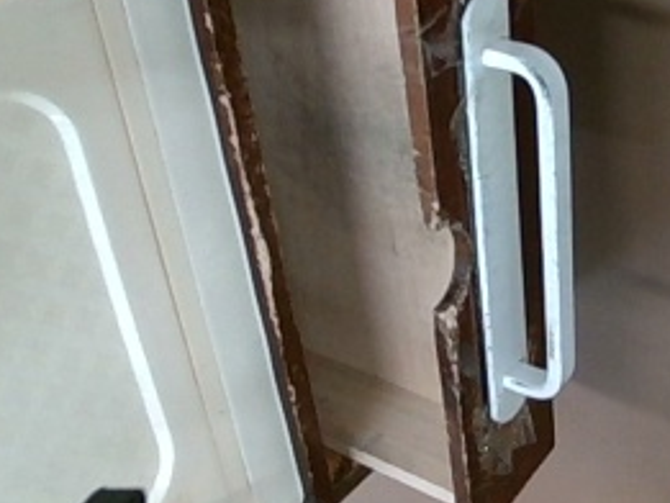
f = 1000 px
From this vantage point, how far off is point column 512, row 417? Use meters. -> 0.477 m
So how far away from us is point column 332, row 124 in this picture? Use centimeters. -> 50.9 cm
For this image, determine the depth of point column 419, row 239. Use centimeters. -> 51.2 cm
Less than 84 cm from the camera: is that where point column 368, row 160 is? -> Yes
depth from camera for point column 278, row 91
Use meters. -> 0.524 m
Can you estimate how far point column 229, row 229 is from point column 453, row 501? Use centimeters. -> 18.3 cm
